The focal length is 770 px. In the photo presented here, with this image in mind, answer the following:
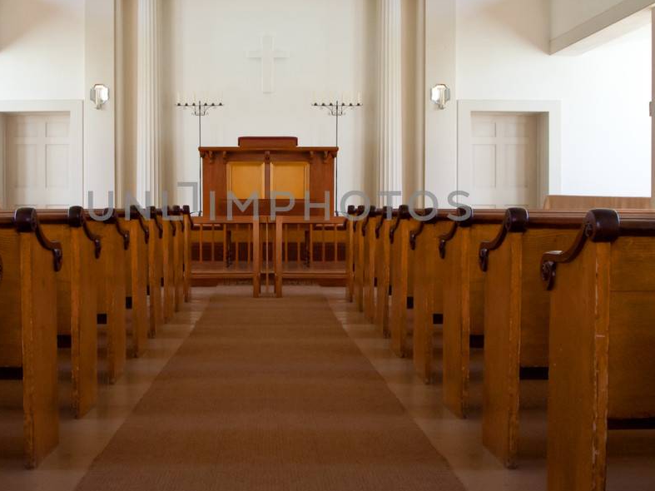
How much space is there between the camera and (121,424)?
2964mm

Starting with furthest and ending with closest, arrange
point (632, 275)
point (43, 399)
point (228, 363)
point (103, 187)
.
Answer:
point (103, 187)
point (228, 363)
point (43, 399)
point (632, 275)

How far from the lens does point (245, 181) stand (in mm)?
8902

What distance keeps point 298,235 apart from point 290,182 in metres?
0.80

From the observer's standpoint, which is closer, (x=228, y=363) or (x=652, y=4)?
(x=228, y=363)

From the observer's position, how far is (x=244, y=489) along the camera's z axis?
2.32 metres

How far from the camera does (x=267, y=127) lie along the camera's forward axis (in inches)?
392

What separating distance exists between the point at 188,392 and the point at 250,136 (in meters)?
6.64

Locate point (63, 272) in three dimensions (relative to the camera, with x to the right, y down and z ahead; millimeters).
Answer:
(-1102, 112, 3149)

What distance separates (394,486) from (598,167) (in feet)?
27.7

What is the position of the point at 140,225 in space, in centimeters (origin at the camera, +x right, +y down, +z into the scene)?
(-110, -12, 444)

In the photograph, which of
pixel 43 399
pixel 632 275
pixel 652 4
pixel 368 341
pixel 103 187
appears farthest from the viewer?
pixel 103 187

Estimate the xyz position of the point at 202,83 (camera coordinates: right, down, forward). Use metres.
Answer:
(-1.65, -2.13, 9.90)

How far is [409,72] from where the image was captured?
9.66 meters

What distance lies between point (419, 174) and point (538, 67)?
6.78ft

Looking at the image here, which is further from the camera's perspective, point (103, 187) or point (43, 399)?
point (103, 187)

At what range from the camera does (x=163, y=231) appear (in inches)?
210

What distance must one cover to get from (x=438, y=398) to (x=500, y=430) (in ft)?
2.75

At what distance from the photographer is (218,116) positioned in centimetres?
990

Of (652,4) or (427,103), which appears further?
(427,103)

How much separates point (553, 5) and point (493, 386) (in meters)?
8.08

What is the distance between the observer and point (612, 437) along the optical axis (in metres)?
2.96

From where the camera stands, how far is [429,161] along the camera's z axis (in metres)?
9.42
